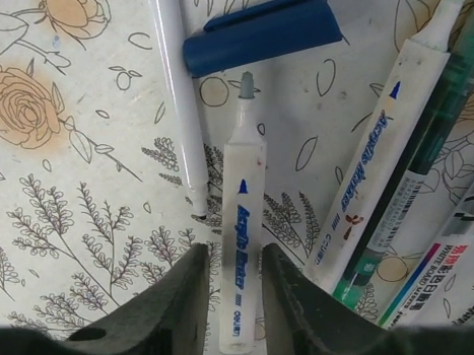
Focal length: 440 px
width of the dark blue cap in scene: 1.4cm
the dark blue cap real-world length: 4.1cm
